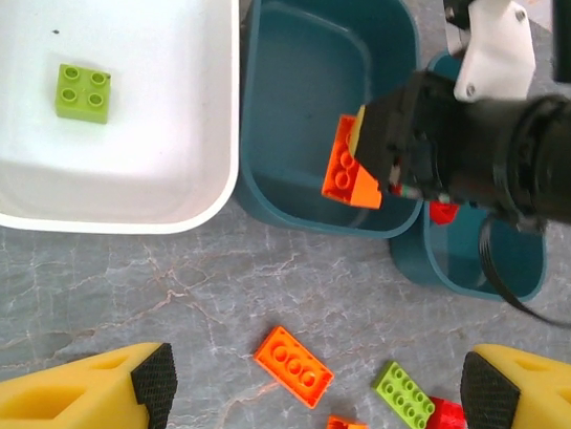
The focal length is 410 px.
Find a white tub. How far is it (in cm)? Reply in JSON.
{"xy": [141, 21], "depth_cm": 33.0}
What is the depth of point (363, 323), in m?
0.38
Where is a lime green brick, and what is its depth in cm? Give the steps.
Position in the image: (83, 93)
Endpoints: (79, 120), (86, 69)
Apparent span = sqrt((86 - 79)^2 + (120 - 69)^2) = 51 px
Physical span: about 3.6 cm
Depth = focal length * physical span / apparent span = 410 * 3.6 / 51 = 28.9 cm
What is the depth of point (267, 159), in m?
0.36
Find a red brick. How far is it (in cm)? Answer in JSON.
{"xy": [441, 211], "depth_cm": 41.7}
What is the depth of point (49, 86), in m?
0.29
